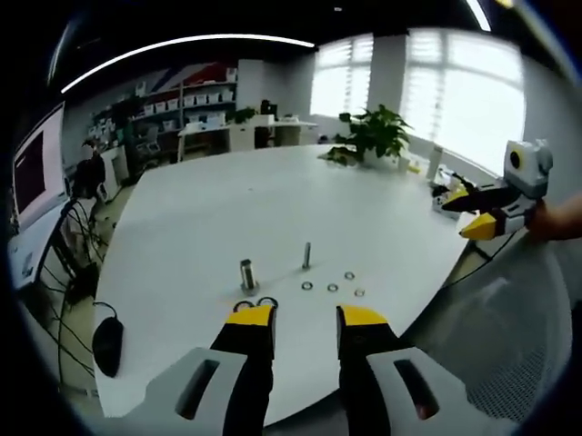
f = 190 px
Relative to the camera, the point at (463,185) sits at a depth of 98.0cm.
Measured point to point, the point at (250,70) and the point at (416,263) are 587.6cm apart.
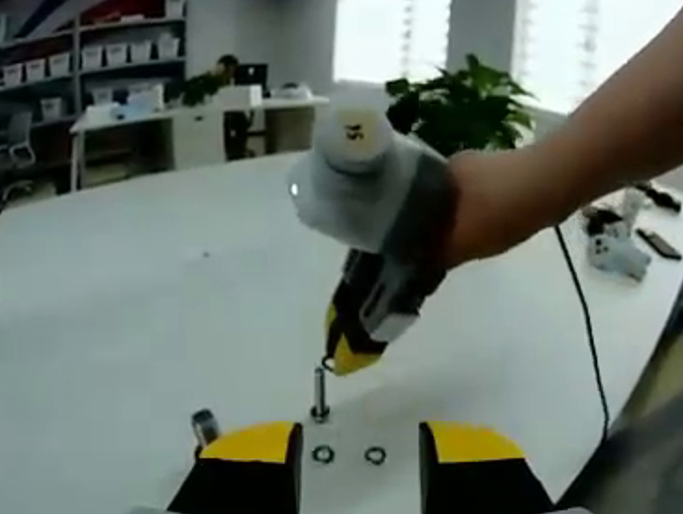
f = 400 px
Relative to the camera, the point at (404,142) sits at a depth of 19.3cm.
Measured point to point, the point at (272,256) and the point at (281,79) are 541.2cm apart.
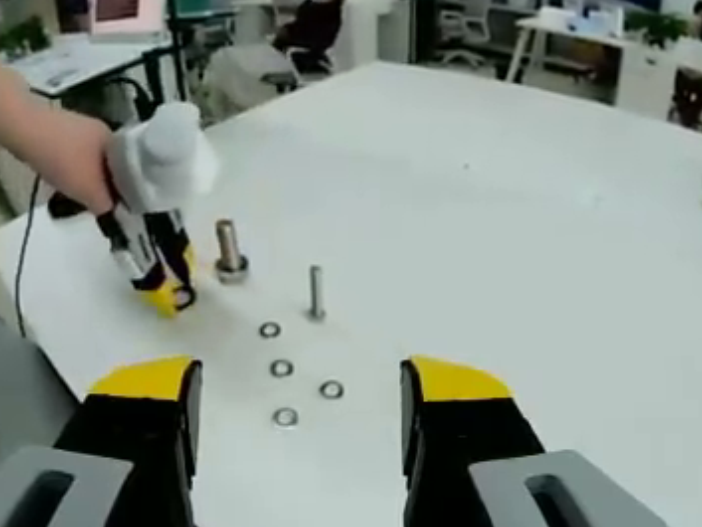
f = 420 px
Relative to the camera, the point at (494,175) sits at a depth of 60.1cm.
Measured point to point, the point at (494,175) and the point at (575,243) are 18.3cm apart.
